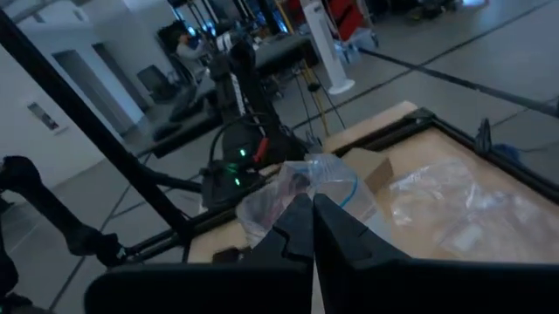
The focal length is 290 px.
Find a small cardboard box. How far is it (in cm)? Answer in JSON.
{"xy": [369, 164], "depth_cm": 62.9}
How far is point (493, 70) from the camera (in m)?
2.255
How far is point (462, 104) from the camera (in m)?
2.078
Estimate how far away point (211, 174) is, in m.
0.452
